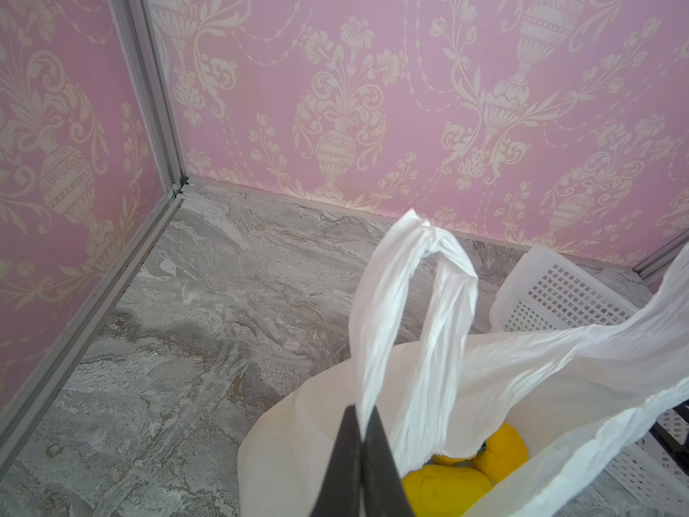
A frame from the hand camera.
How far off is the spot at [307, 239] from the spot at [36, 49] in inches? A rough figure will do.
16 inches
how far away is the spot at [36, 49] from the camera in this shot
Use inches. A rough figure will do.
13 inches
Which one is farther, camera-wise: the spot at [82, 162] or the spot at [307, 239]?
The spot at [307, 239]
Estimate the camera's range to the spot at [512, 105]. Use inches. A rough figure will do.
19 inches
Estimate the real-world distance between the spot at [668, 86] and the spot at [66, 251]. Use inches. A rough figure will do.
38 inches
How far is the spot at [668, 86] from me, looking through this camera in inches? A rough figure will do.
18 inches
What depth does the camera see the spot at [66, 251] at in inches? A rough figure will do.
17 inches
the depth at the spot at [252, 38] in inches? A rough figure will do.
18 inches
